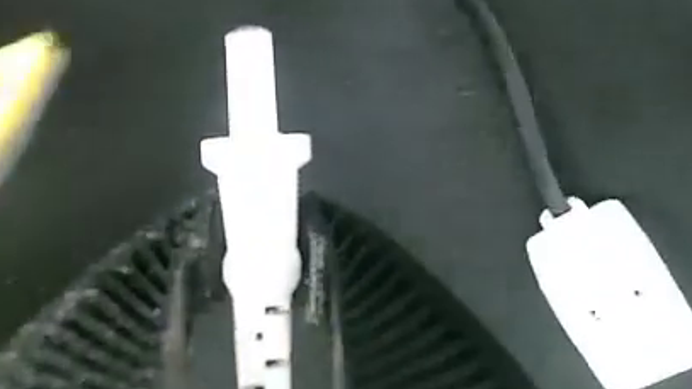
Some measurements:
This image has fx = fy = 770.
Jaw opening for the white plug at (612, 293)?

I'd estimate 3.0 cm.

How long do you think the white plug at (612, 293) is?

Looks like 5.4 cm.

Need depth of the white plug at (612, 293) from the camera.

19.6 cm, roughly.

